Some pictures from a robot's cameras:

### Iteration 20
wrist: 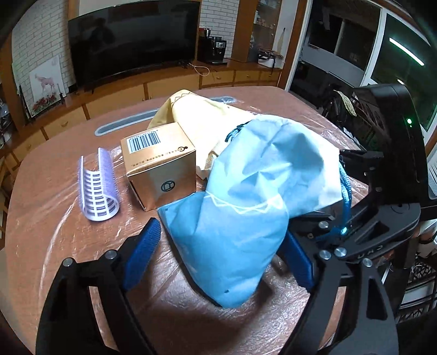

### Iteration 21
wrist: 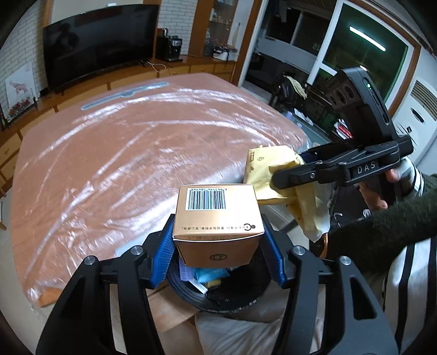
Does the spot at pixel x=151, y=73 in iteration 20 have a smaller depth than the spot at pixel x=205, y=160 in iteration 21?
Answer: No
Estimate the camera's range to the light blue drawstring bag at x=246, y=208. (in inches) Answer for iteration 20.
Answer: 3 in
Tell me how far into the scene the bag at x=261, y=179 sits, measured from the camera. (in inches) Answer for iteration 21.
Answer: 6 in
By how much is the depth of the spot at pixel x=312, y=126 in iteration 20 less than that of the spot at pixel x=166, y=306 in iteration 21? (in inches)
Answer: 3 in
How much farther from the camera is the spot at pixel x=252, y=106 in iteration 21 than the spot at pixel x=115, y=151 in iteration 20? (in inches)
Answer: 10 in
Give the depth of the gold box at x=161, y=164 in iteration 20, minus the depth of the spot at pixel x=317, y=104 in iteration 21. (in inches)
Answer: -67 in
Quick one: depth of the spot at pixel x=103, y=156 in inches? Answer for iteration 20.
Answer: 6 in
